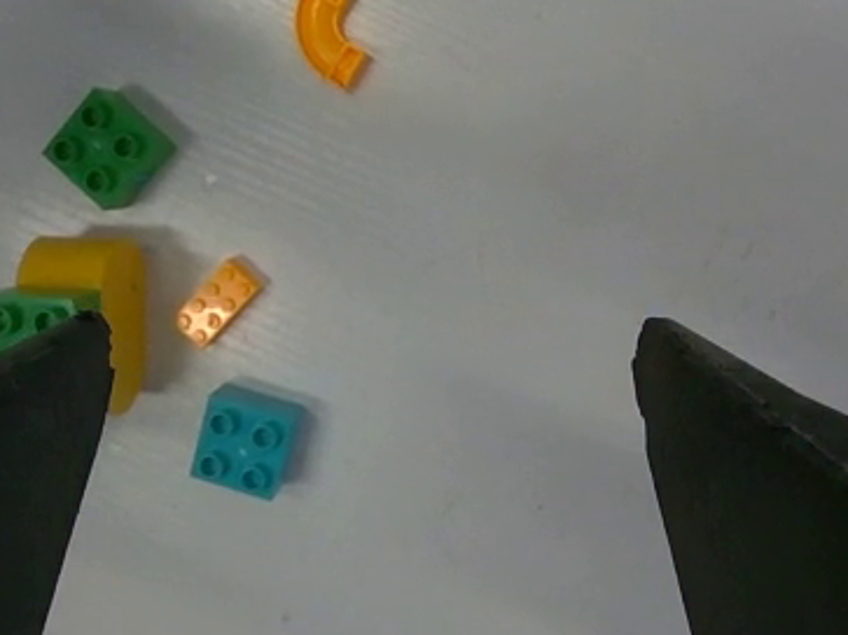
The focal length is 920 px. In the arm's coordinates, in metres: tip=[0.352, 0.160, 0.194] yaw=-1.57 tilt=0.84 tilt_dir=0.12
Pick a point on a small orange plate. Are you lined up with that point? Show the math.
Small orange plate: pixel (220, 299)
Going straight down, the gripper lands at: (459, 253)
Gap right in the picture: about -0.086 m
Gap up in the picture: about -0.018 m
Picture right, in the arm's axes = (cos(yaw), sin(yaw)) = (cos(-1.57), sin(-1.57)) = (0.001, -1.000)
Picture up, in the arm's axes = (-sin(yaw), cos(yaw)) = (1.000, 0.001)
Move = gap right * picture right + gap up * picture up = -0.086 * (0.001, -1.000) + (-0.018) * (1.000, 0.001) = (-0.018, 0.086) m
New position = tip + move = (0.352, 0.160) + (-0.018, 0.086) = (0.334, 0.246) m
Distance to move = sqrt((-0.018)^2 + 0.086^2) = 0.088 m
Lined up (within 0.02 m)? 0.088 >= 0.02, so no
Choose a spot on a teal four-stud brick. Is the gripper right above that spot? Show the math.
Teal four-stud brick: pixel (253, 440)
Going straight down, the gripper lands at: (459, 253)
Gap right in the picture: about -0.071 m
Gap up in the picture: about -0.066 m
Picture right, in the arm's axes = (cos(yaw), sin(yaw)) = (cos(-1.57), sin(-1.57)) = (0.001, -1.000)
Picture up, in the arm's axes = (-sin(yaw), cos(yaw)) = (1.000, 0.001)
Move = gap right * picture right + gap up * picture up = -0.071 * (0.001, -1.000) + (-0.066) * (1.000, 0.001) = (-0.066, 0.071) m
New position = tip + move = (0.352, 0.160) + (-0.066, 0.071) = (0.286, 0.231) m
Distance to move = sqrt((-0.066)^2 + 0.071^2) = 0.097 m
Lined up (within 0.02 m)? 0.097 >= 0.02, so no
